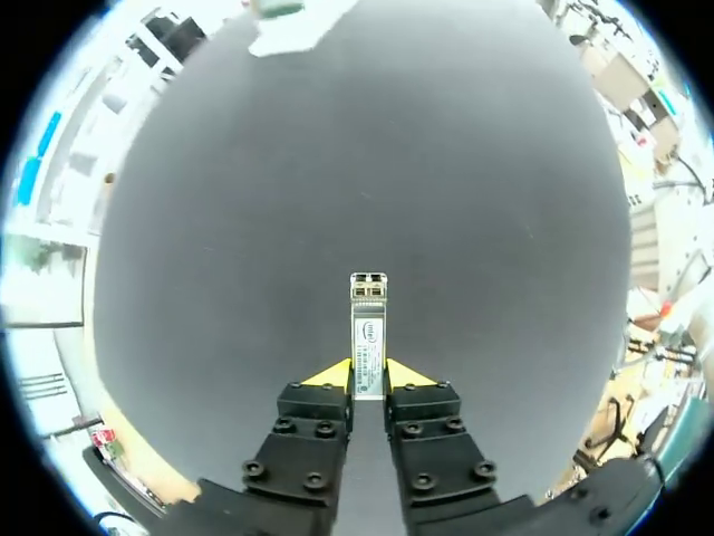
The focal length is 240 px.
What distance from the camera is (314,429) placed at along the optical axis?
0.207 ft

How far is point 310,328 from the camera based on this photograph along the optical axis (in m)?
0.141

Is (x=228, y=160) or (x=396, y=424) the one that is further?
(x=228, y=160)

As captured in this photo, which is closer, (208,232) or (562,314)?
(562,314)

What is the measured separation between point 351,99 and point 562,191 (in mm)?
185

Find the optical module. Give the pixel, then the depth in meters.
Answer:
(370, 324), 0.092 meters

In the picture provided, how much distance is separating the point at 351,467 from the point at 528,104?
34.6cm

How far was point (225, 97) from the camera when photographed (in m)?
0.163

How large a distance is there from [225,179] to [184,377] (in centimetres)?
17.7

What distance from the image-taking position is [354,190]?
14.4 cm

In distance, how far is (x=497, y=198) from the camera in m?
0.137

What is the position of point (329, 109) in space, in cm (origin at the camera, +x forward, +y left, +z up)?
(15.0, 3.0, 12.8)

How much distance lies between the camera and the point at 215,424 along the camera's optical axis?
14.1 cm

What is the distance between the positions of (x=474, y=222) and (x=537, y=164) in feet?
0.277

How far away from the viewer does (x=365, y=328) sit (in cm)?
9.2

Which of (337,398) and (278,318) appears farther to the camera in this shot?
(278,318)

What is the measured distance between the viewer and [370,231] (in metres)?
0.142

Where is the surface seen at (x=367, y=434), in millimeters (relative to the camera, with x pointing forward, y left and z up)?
(133, 0, -111)
